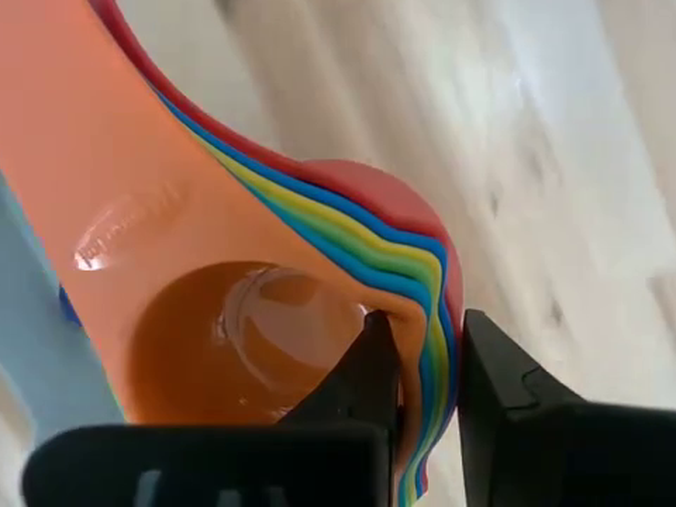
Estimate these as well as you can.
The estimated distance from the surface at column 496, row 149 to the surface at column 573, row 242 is 7 cm.
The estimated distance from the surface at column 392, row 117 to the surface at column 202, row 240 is 18 cm.
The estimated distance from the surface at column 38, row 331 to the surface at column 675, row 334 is 39 cm.
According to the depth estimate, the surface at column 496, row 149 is 24 cm from the camera.
